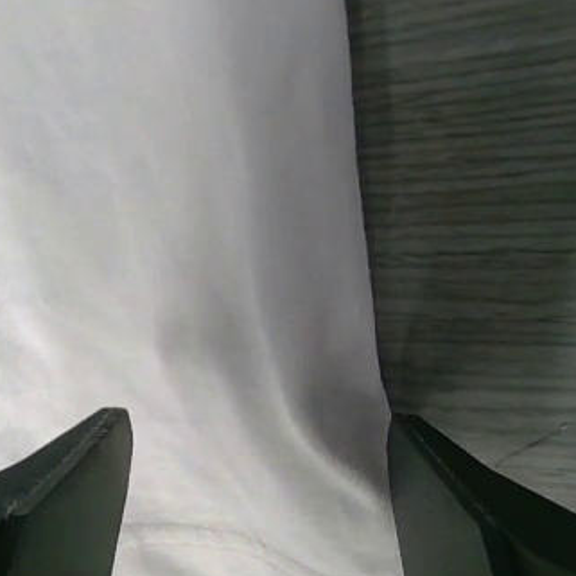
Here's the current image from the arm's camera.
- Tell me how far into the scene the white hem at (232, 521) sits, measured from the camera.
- 18.9 cm
